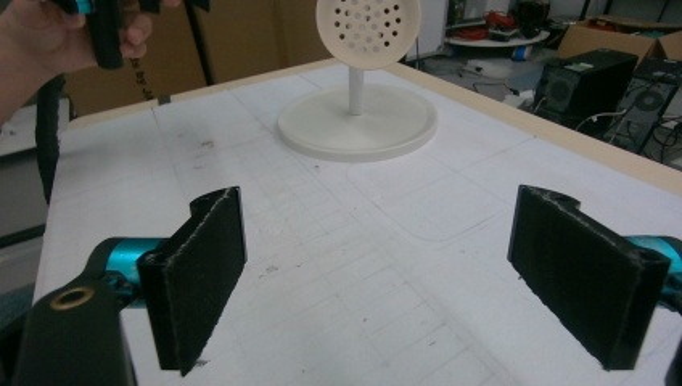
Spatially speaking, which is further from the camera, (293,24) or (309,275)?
(293,24)

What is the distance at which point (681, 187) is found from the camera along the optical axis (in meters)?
0.324

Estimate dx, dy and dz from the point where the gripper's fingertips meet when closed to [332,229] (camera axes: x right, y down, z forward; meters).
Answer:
(-0.016, 0.025, 0.192)

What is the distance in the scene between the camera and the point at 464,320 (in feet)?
0.745

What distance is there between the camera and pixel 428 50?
103.41 inches

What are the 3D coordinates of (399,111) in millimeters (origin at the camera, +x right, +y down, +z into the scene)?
(77, -106, 457)

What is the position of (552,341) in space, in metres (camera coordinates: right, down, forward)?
(0.130, 0.091, 0.212)

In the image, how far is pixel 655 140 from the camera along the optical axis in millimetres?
1514

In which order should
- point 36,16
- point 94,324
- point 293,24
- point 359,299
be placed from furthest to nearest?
point 293,24 > point 36,16 > point 359,299 > point 94,324

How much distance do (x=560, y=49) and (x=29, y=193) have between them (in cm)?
309.0

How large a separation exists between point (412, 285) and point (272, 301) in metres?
0.100

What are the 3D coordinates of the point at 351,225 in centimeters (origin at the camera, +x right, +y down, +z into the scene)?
(0.9, 2.9, 30.5)

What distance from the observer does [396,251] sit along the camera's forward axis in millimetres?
278

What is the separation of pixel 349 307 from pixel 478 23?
118.00 inches

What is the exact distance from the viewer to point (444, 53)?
2.786 metres

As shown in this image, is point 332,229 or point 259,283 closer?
point 259,283

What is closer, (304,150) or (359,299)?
(359,299)

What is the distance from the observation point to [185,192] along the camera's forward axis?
0.360 meters

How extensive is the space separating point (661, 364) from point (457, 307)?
11.2cm

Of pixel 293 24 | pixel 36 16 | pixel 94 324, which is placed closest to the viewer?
pixel 94 324

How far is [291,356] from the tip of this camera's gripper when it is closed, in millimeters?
144

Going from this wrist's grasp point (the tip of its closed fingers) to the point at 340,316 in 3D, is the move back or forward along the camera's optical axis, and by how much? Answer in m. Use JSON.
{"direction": "forward", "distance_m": 0.123}

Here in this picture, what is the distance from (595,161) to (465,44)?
8.565 ft

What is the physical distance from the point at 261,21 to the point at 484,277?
1.846m

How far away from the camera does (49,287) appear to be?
267mm

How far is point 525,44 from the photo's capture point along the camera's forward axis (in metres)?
2.580

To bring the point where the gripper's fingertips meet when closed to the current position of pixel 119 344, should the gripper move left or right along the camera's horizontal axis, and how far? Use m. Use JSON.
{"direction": "left", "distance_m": 0.038}
